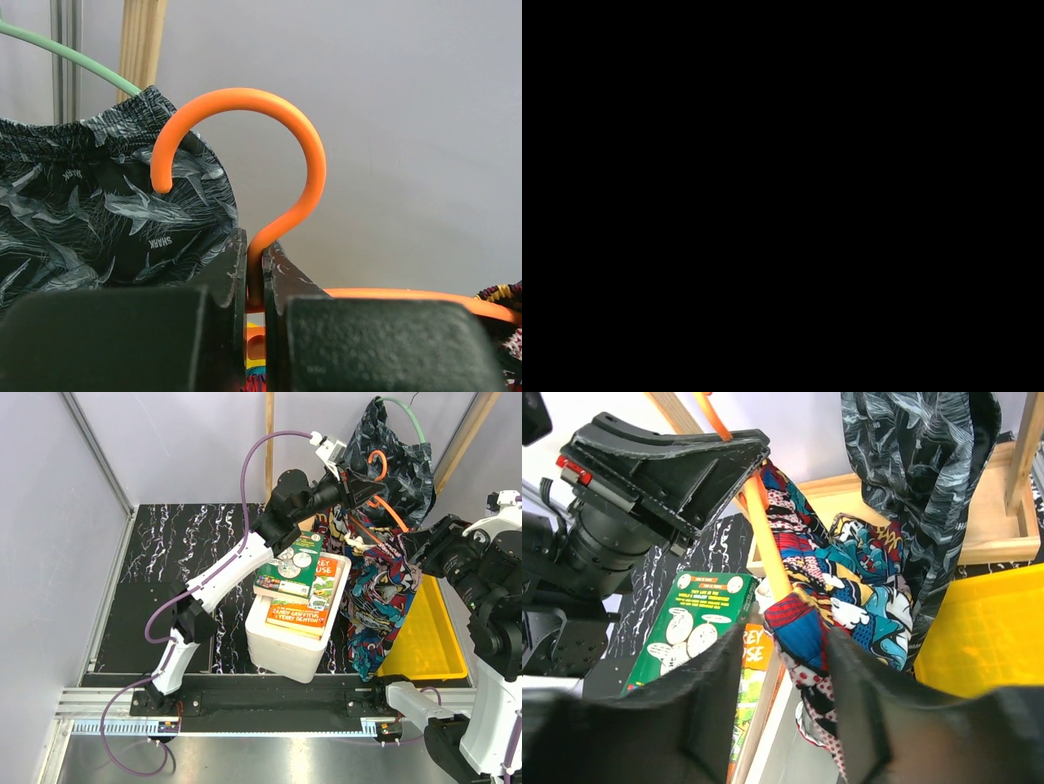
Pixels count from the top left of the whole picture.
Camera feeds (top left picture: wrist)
[request] Which is nearer to us in this shot, pixel (462,126) or pixel (216,196)?
[reply] Pixel (216,196)
[request] Could you estimate how far pixel (475,356) is from the camera in cm?
[reply] 3.1 centimetres
[request] For this image, determine the depth of pixel (472,295). Use cm.
[reply] 54.9 centimetres
[request] Assess if pixel (179,252) is at a larger distance from the camera than pixel (250,60).
[reply] No
